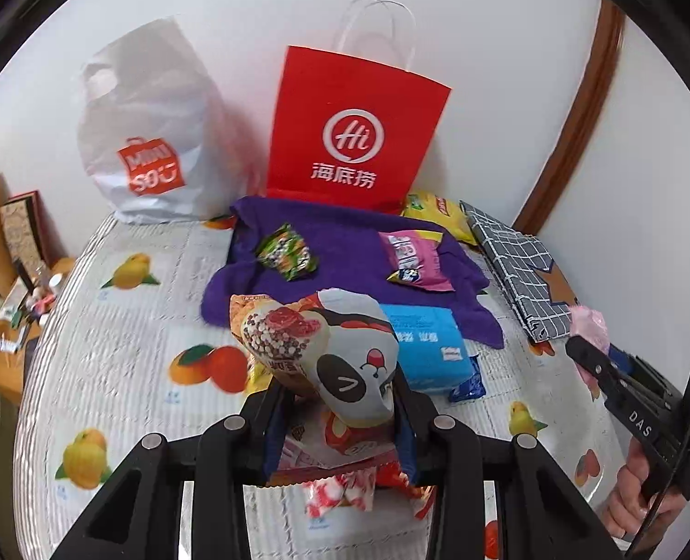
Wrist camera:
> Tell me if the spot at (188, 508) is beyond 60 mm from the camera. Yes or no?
yes
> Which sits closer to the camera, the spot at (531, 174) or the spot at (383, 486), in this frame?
Of the spot at (383, 486) and the spot at (531, 174), the one nearer the lens is the spot at (383, 486).
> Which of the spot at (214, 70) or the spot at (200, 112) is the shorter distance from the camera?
In the comparison between the spot at (214, 70) and the spot at (200, 112), the closer to the camera is the spot at (200, 112).
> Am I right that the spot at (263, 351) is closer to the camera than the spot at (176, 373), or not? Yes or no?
yes
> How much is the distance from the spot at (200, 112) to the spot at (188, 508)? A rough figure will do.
In the real scene, the spot at (200, 112) and the spot at (188, 508) are separated by 412 mm, point to point.
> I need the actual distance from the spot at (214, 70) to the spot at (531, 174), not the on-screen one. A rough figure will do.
Going straight from the spot at (214, 70) to the spot at (531, 174) covers 755 mm.
